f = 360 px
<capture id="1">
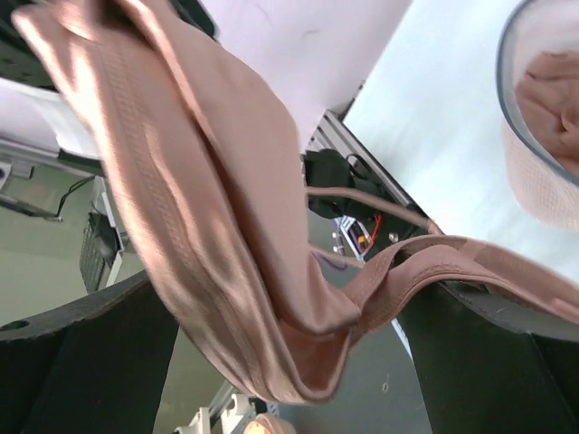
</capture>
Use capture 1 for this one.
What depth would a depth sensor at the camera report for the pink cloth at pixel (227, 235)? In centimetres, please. 8.1 cm
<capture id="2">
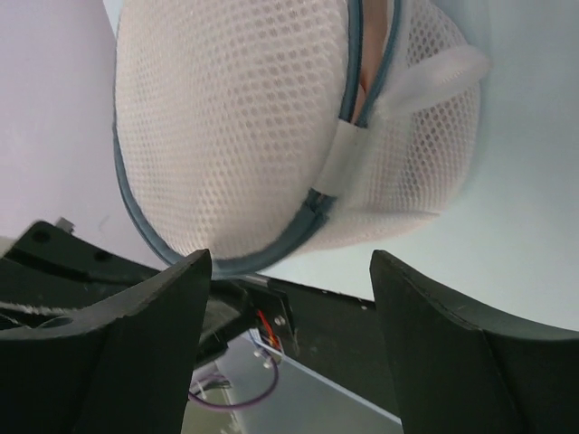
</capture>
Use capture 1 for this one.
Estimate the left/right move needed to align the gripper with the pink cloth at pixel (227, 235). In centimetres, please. 1.4 cm to the left
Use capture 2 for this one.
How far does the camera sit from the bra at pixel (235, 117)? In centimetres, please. 13.6 cm
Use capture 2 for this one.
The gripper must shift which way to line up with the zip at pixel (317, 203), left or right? right
